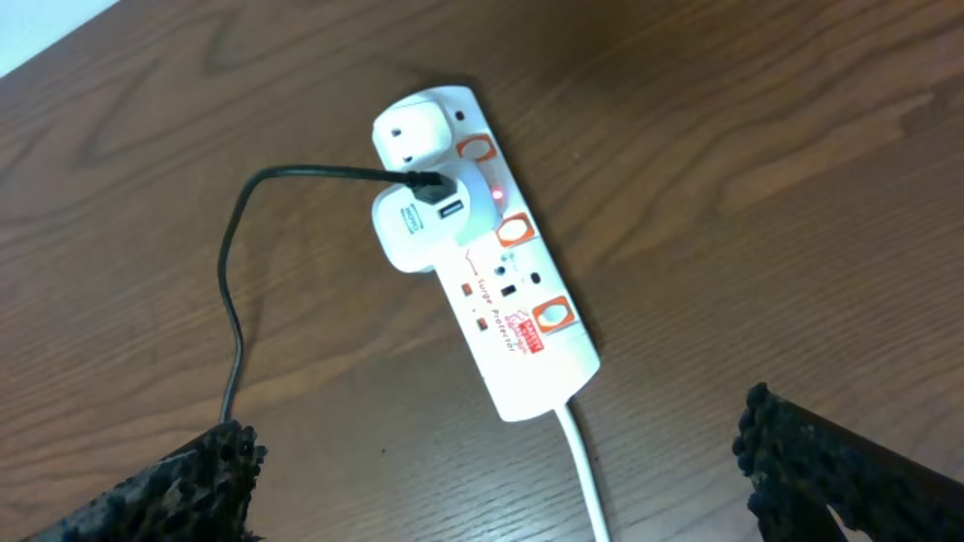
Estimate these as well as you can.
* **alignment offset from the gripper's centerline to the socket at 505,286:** right: 15 mm / down: 56 mm
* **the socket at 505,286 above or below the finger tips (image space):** above
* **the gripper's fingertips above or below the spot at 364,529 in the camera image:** above
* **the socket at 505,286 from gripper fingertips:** 192 mm
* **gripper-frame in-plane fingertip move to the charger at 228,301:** left: 179 mm / down: 94 mm
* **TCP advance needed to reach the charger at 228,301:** 232 mm
